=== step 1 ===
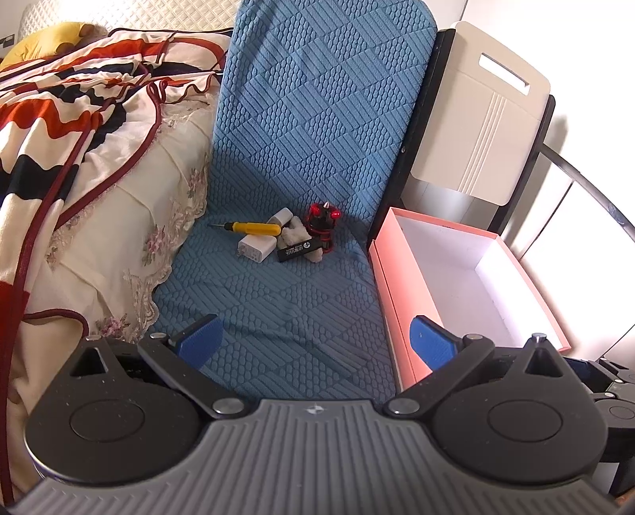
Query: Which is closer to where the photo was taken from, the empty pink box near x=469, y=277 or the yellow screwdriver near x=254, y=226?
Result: yellow screwdriver
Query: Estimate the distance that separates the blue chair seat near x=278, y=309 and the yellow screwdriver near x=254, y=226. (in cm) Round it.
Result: 16
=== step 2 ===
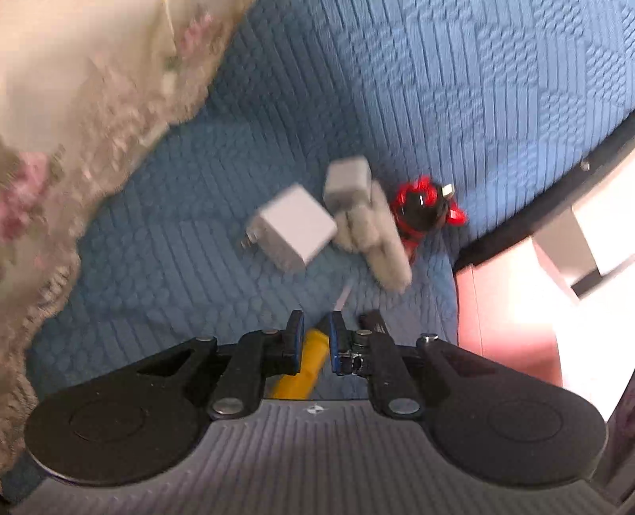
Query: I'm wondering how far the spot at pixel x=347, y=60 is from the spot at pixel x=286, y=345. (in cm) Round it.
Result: 23
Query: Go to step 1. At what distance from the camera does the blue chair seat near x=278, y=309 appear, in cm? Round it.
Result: 45
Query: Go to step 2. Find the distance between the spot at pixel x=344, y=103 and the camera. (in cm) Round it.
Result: 25
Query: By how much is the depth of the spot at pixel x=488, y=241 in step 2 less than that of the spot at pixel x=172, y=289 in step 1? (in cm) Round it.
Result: 9
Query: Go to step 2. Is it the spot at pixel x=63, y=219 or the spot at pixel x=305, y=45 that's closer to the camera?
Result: spot at pixel x=63, y=219
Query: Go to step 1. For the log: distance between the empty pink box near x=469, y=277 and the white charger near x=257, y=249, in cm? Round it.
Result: 50
